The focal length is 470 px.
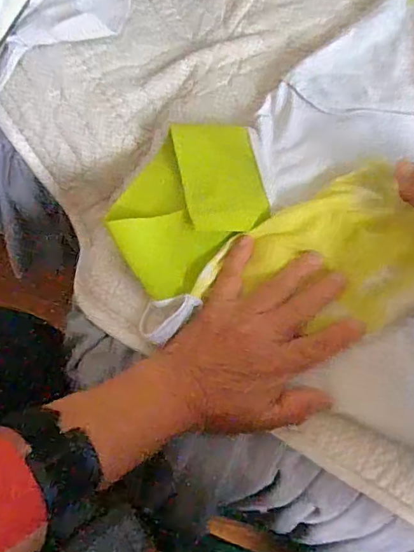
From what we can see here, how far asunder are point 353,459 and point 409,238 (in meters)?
0.167

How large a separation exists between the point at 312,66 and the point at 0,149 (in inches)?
11.34

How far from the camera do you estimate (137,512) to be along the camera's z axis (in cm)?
29.5

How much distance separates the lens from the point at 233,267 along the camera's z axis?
1.188 feet

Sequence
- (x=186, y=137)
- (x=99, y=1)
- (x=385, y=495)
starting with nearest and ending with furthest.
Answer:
(x=385, y=495)
(x=186, y=137)
(x=99, y=1)

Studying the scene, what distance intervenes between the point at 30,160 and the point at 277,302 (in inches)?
10.27

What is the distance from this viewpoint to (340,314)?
351 millimetres

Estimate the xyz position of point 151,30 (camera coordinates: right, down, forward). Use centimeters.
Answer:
(-5.2, -23.0, 44.8)

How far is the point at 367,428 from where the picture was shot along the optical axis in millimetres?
341

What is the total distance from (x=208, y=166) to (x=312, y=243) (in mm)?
107

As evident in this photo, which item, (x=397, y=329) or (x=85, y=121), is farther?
(x=85, y=121)

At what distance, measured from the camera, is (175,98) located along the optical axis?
438 mm

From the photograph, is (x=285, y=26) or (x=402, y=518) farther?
(x=285, y=26)

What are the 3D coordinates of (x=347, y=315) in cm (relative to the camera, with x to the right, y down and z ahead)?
(10.4, 2.9, 35.1)

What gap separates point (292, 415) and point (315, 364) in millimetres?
40

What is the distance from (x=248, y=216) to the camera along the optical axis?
0.371 m

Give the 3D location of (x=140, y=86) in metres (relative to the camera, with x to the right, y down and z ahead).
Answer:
(-0.061, -0.174, 0.437)

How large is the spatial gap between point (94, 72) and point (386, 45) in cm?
26.2

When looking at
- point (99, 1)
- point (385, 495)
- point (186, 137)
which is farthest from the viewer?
point (99, 1)

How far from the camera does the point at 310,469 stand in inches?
13.57

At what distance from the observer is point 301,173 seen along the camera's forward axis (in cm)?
38.6

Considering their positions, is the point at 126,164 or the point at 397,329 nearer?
the point at 397,329

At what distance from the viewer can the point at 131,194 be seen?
1.217 feet
